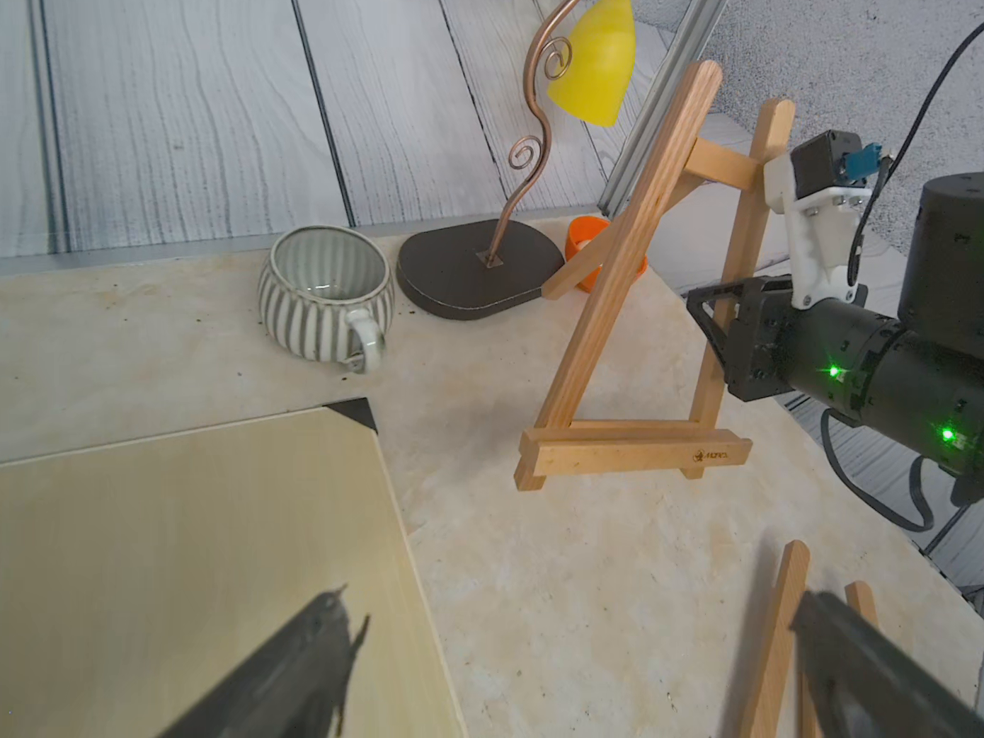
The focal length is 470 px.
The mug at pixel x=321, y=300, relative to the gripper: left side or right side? Left.
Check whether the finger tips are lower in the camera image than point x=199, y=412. Yes.
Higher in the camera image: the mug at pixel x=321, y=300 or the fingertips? The mug at pixel x=321, y=300.
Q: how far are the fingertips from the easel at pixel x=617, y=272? 20.9 cm.
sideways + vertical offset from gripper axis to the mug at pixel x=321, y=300 Left 17.6 cm and down 4.6 cm.
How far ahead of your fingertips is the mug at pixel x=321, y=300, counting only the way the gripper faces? 25.9 cm.
